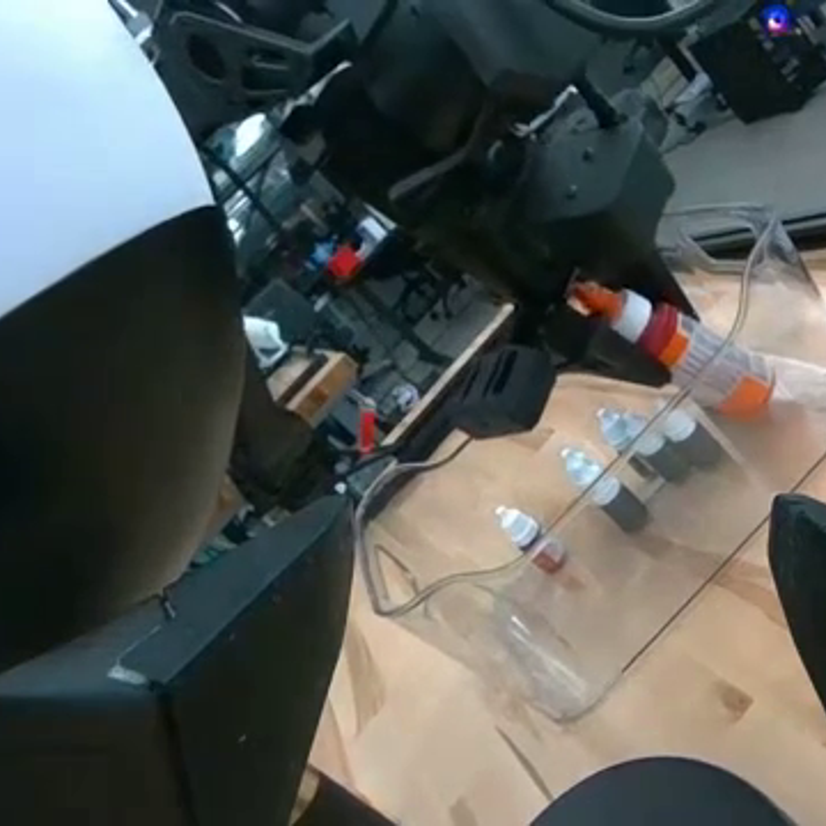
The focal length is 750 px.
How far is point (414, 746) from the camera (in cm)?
42.6
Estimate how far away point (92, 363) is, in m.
0.106
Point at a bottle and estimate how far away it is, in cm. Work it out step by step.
Pixel: (673, 336)
Endpoints: (573, 291), (767, 401)
Apparent span = sqrt((767 - 573)^2 + (401 - 291)^2) = 223 px
True span: about 10.6 cm
Depth = focal length * true span / apparent span = 750 * 10.6 / 223 = 35.7 cm
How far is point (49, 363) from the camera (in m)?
0.100
